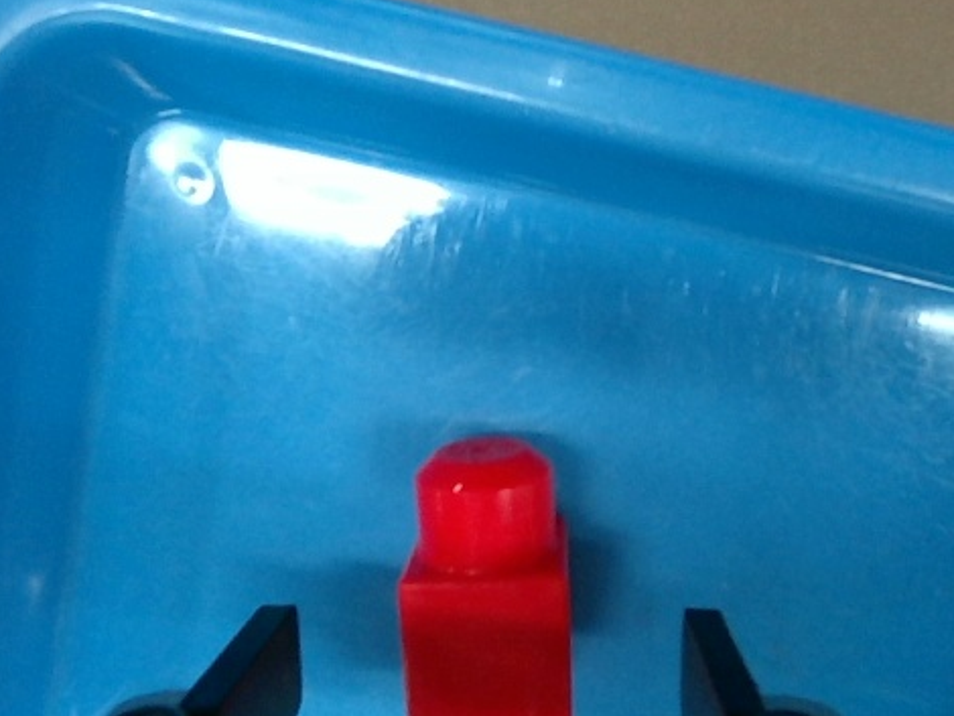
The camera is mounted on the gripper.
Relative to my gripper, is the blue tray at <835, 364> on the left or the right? right
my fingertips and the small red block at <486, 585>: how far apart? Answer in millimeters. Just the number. 32
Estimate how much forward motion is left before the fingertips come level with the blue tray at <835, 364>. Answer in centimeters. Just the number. 0.5
